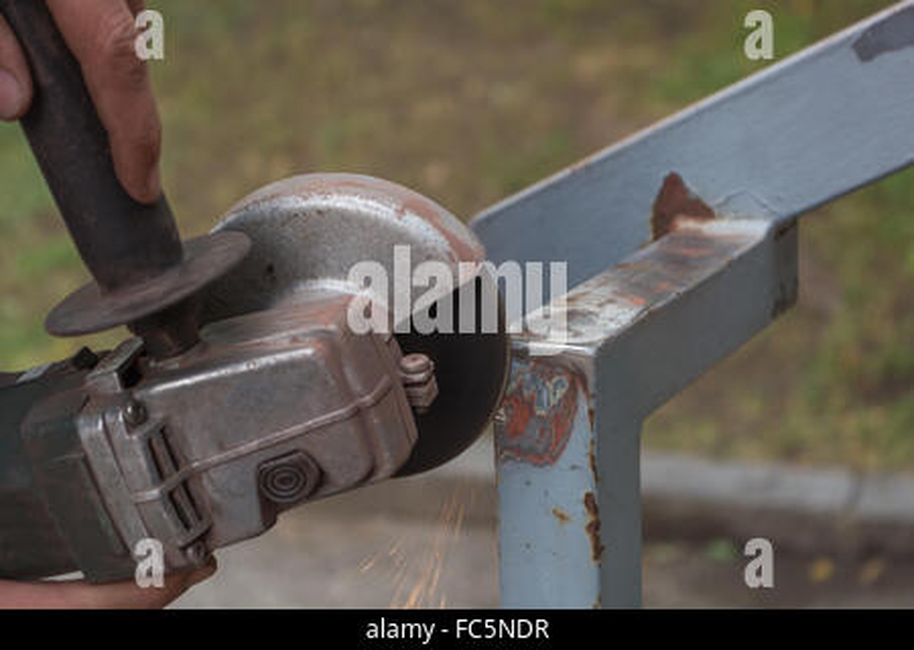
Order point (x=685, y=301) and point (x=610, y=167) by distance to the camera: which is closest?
point (x=685, y=301)

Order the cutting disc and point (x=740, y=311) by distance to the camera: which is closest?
the cutting disc

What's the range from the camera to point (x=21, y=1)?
65.4 centimetres

